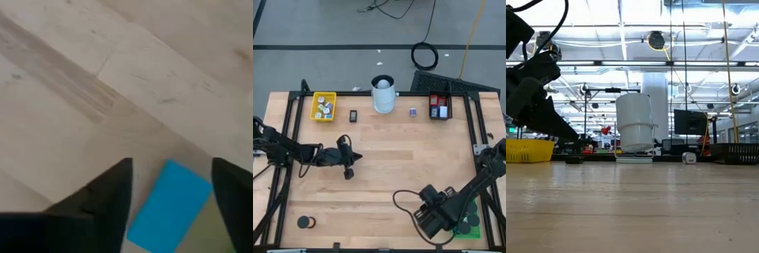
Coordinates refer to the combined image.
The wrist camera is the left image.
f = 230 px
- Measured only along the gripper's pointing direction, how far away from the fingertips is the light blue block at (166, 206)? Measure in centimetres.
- 4 cm
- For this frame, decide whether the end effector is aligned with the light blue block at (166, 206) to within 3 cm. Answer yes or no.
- no
